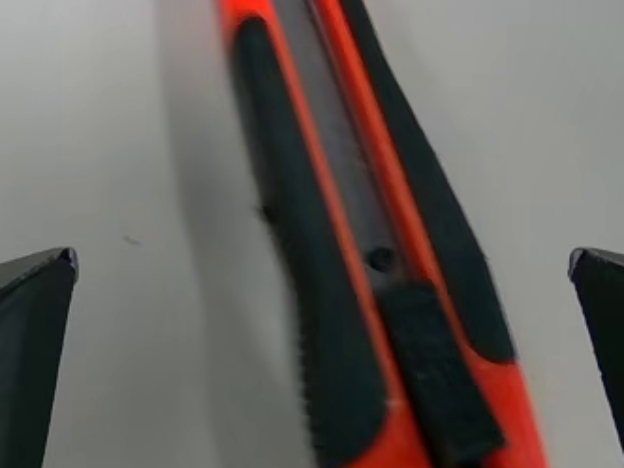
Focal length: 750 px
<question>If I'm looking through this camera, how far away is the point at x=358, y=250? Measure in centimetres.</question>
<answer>about 13.3cm</answer>
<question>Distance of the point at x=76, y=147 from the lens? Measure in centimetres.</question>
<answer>about 14.9cm</answer>
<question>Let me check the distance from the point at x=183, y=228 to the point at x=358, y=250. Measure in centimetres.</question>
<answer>about 3.6cm</answer>
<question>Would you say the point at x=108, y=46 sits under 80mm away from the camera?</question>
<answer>no</answer>
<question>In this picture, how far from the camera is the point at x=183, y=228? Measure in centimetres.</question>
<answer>about 14.5cm</answer>
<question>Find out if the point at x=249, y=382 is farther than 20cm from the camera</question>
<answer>no</answer>
